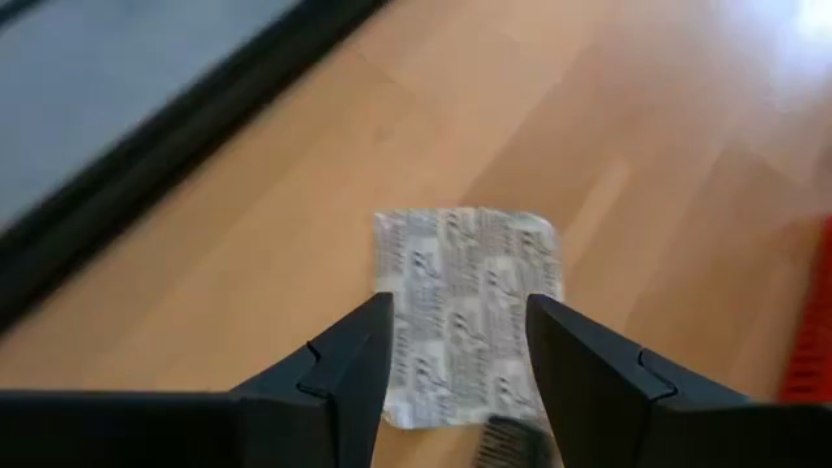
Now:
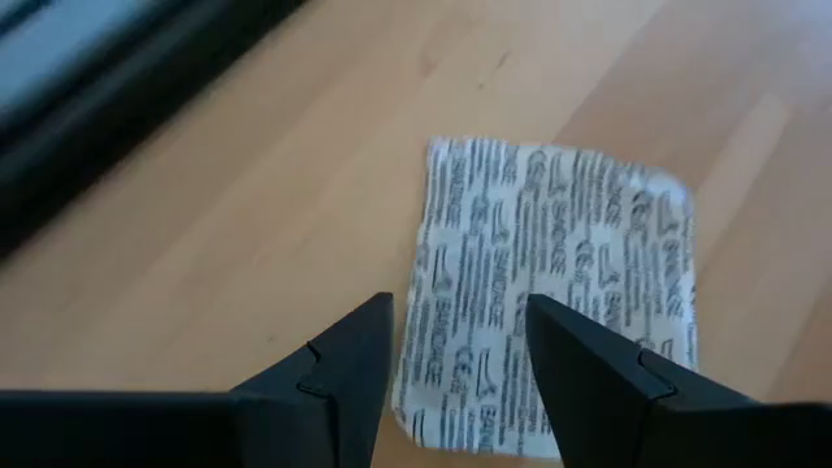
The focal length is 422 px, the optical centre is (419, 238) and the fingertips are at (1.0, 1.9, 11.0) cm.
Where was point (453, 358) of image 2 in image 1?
[413, 366]
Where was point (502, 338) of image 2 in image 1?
[445, 347]
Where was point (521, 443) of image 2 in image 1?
[468, 418]
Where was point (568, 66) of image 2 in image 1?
[473, 150]
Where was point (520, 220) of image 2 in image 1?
[445, 262]
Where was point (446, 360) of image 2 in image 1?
[408, 368]
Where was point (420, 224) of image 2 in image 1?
[372, 275]
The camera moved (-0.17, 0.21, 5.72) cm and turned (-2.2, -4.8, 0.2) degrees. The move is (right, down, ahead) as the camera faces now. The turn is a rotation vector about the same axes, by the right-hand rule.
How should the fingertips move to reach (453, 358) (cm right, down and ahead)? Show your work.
In image 1: (413, 366)
Lens distortion: small
With the camera's turn undone = (413, 366) rotated by (2.2, 4.8, -0.2) degrees = (449, 349)
Shift in y = 349 − 358 = -9 px, too small to triangulate
Depth ≈ 11.3 cm
Right of the camera = (x − centre x) × depth ÷ focal length = (453 − 419) × 11.3 ÷ 422 = 0.9 cm
Down from the camera = (y − centre y) × depth ÷ focal length = (358 − 238) × 11.3 ÷ 422 = 3.2 cm
Offset = (right, down, depth) − fingertips = (0.9, 3.2, 11.3) − (1.0, 1.9, 11.0) = (-0.1, 1.3, 0.3) cm
Would the fingertips close on that exact spot? maybe
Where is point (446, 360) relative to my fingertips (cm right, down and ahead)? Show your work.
In image 1: (408, 368)
Lens distortion: small
With the camera's turn undone = (408, 368) rotated by (2.2, 4.8, -0.2) degrees = (444, 351)
Shift in y = 351 − 360 = -9 px, too small to triangulate
Depth ≈ 11.3 cm
Right of the camera = (x − centre x) × depth ÷ focal length = (446 − 419) × 11.3 ÷ 422 = 0.7 cm
Down from the camera = (y − centre y) × depth ÷ focal length = (360 − 238) × 11.3 ÷ 422 = 3.3 cm
Offset = (right, down, depth) − fingertips = (0.7, 3.3, 11.3) − (1.0, 1.9, 11.0) = (-0.3, 1.4, 0.3) cm
Would the fingertips close on that exact spot? maybe
